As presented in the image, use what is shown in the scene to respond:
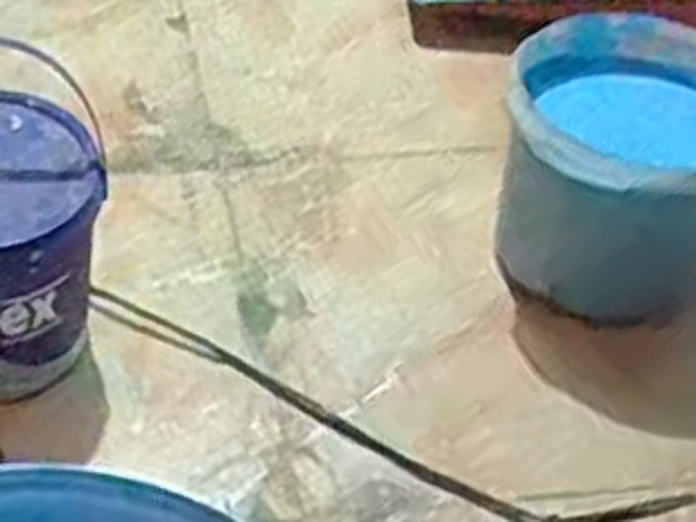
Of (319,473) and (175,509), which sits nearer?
(175,509)

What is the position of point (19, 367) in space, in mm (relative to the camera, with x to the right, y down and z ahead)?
(-261, 86, 1027)

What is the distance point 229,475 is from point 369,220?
284mm

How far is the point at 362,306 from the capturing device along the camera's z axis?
1150 mm

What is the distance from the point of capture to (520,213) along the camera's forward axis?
3.868ft

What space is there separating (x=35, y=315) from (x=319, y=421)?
251mm

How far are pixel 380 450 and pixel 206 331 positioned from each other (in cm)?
17.7

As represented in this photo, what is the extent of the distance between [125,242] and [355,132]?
0.264 meters

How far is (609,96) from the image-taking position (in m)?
1.168

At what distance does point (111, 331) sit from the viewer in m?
1.096

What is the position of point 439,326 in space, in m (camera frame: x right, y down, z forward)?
(0.076, 0.055, 1.151)

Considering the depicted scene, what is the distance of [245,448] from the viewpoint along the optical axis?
41.49 inches

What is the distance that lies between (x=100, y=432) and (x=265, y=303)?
0.623 ft

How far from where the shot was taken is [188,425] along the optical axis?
41.66 inches

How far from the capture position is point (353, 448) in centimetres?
105.7

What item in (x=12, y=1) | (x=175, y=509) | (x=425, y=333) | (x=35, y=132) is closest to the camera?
(x=175, y=509)

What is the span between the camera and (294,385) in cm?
111.1

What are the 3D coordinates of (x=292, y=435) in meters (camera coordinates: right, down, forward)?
(-0.045, 0.139, 1.061)

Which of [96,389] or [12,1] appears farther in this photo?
[12,1]

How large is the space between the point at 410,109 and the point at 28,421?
524mm

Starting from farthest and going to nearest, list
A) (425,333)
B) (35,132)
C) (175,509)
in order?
(425,333), (35,132), (175,509)

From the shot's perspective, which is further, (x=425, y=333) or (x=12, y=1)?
(x=12, y=1)

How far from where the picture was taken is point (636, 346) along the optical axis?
1.200m
